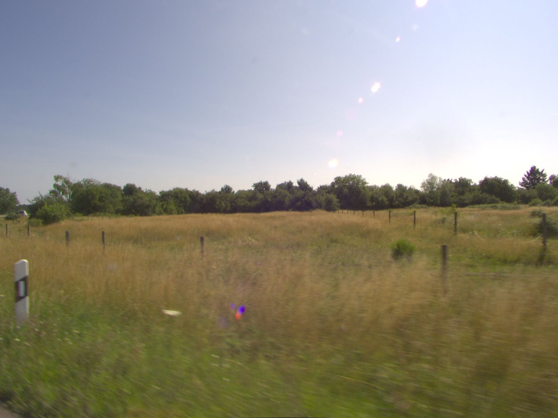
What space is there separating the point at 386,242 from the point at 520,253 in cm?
933

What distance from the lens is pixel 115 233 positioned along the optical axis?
1147 inches

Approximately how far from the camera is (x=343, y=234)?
1052 inches

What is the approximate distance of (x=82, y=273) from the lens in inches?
316

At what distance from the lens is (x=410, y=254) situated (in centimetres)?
1434

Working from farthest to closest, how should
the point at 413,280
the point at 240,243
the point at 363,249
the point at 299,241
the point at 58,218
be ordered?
the point at 58,218 > the point at 240,243 > the point at 299,241 > the point at 363,249 > the point at 413,280

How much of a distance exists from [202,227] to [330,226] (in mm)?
11927

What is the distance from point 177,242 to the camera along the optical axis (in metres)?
21.9

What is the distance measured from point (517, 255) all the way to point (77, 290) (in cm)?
1445

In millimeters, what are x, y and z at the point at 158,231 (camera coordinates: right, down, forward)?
(-10024, 1827, 28596)

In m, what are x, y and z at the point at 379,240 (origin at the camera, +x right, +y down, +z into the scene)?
(6.60, 1.98, 22.36)

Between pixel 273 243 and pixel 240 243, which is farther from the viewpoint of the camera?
pixel 240 243

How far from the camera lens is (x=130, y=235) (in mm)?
25631

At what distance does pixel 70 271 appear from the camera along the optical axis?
7.13 meters

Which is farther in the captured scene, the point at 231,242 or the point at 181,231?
the point at 181,231

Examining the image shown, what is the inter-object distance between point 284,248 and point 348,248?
3740 millimetres

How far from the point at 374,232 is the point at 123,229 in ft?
73.5

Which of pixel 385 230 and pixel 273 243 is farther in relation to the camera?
pixel 385 230

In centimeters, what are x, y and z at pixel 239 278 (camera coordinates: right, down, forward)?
(-105, 179, 914)

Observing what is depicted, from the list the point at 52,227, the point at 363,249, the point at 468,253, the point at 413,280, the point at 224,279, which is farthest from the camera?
the point at 52,227

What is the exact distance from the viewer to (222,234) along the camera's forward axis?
2614cm

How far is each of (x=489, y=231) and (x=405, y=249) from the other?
12.4 metres

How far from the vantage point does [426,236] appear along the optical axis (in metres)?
22.0
